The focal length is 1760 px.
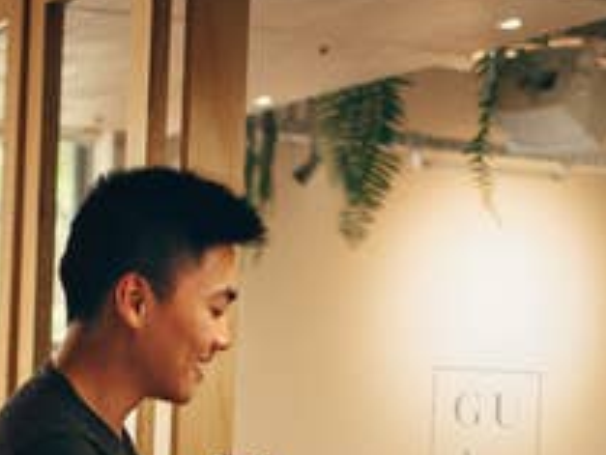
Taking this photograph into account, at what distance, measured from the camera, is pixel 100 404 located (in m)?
2.15

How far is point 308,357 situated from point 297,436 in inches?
17.0

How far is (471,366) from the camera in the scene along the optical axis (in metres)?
4.64

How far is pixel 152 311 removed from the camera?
218 centimetres

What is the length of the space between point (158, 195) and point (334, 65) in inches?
81.3

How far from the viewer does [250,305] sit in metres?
4.26

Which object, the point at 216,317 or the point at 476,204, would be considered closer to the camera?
the point at 216,317

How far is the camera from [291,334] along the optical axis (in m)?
4.25

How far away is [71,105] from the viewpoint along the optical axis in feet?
13.6

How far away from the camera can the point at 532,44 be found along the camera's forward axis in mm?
4253

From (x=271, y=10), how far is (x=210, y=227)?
1636 mm

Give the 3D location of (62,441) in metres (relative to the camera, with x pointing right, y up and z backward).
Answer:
(-0.27, -0.24, -1.97)

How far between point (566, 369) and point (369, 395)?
61 centimetres

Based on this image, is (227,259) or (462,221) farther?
(462,221)

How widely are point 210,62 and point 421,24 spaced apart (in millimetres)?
776

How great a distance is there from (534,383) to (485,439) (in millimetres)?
272

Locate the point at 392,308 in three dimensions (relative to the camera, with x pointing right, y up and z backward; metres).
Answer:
(0.25, -0.23, -4.95)

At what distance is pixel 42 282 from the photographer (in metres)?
4.17

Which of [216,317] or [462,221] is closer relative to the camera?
[216,317]

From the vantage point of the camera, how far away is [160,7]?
3.51 meters

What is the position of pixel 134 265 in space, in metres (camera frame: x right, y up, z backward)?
(-0.21, -0.05, -2.18)
